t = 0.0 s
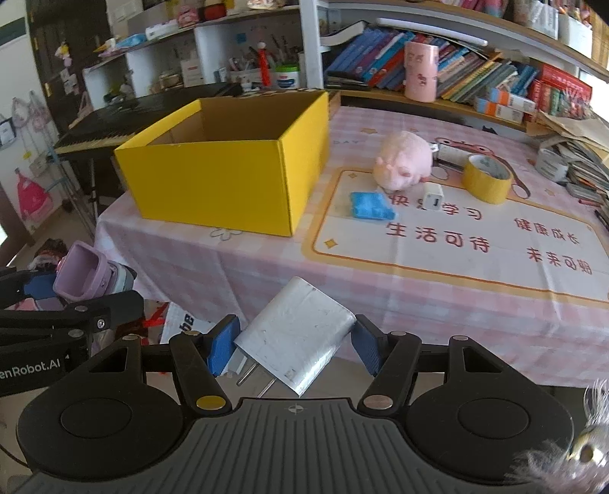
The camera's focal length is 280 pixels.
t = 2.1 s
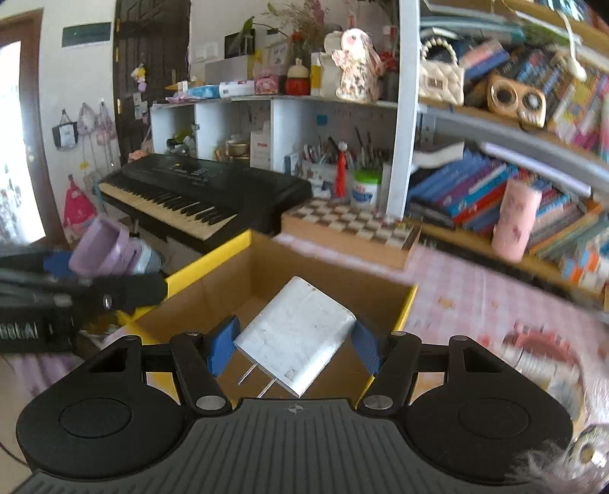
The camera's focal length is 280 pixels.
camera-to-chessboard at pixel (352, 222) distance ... 59.1 centimetres.
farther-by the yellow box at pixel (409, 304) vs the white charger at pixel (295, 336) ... 14.5 centimetres.
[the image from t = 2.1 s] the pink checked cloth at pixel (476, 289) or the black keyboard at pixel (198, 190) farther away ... The black keyboard.
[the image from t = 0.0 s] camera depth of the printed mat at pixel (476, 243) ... 29.0 centimetres.
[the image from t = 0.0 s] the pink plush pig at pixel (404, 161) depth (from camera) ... 32.9 centimetres.
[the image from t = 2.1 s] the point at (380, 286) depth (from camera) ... 30.9 centimetres.
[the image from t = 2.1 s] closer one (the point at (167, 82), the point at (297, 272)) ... The point at (297, 272).
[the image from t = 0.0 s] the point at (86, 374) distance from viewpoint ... 5.7 centimetres.
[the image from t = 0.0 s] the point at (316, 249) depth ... 30.5 centimetres.
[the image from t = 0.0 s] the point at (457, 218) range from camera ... 32.6 centimetres.
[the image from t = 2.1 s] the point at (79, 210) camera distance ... 179.2 centimetres.
